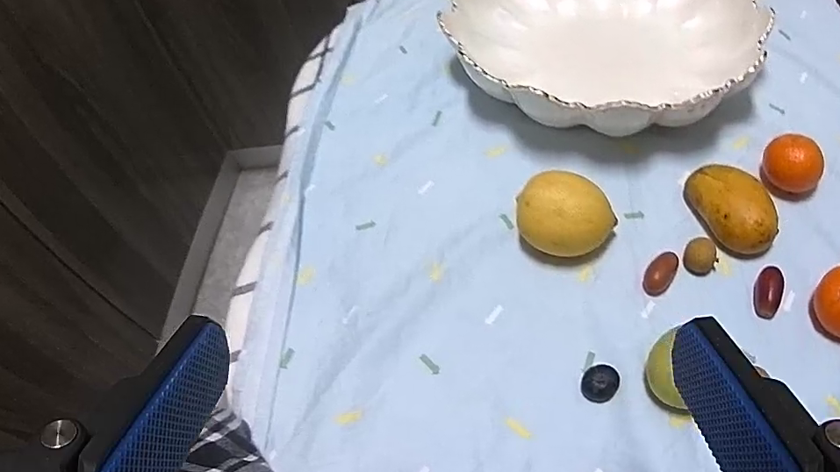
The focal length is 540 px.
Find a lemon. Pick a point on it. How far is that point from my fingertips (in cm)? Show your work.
Where the fingertips would meet: at (448, 307), depth ≈ 13.1 cm
Lemon: at (566, 214), depth ≈ 31.7 cm
Forward = object depth − fingertip depth = 31.7 − 13.1 = 18.6 cm
Right of the fingertips ≈ 7.0 cm
Down from the fingertips ≈ -0.7 cm
Distance = √(forward² + right² + down²) = √(18.6² + 7.0² + (-0.7)²) = 19.9 cm
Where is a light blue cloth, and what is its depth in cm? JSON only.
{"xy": [414, 357], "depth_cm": 31.6}
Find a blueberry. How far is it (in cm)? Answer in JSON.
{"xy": [599, 381], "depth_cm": 27.7}
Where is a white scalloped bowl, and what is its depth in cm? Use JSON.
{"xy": [599, 28], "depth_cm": 49.4}
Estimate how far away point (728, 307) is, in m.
0.30
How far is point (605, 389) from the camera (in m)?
0.28
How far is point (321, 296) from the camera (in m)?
0.36
